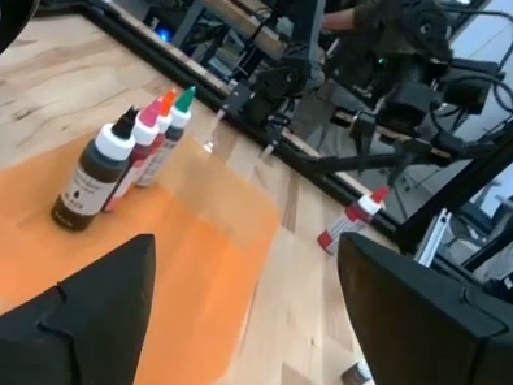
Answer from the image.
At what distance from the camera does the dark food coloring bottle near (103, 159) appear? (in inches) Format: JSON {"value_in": 12.7}
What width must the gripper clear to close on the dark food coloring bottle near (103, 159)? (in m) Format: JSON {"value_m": 0.033}
